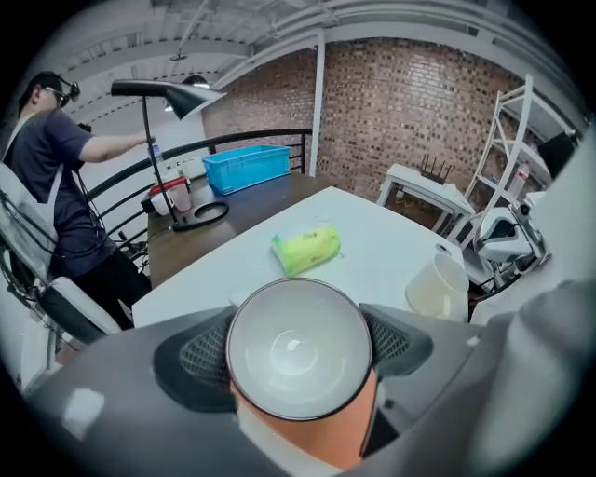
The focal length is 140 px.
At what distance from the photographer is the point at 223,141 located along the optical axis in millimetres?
1173

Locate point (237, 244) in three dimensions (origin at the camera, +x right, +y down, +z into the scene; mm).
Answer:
(-154, 18, 345)

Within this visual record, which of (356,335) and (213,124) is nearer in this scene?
(356,335)

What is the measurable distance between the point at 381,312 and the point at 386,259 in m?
0.308

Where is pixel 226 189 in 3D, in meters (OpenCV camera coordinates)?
(-0.313, -0.212, 0.564)

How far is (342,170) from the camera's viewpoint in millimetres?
2064

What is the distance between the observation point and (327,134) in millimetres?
1870

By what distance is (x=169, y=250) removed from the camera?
33.0 centimetres

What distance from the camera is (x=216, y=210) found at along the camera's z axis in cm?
47.5

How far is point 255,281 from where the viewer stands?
26.9 centimetres

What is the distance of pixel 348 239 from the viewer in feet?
1.197

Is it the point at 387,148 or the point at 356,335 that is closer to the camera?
the point at 356,335

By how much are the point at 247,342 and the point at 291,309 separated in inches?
1.30

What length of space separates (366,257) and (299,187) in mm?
438

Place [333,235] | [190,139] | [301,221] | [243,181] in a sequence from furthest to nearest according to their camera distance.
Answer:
[190,139] → [243,181] → [301,221] → [333,235]

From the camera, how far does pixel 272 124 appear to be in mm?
2394

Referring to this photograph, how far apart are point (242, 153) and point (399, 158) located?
5.961 ft

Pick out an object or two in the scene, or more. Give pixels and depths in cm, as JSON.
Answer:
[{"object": "white cup", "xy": [296, 338], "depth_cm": 8.2}]
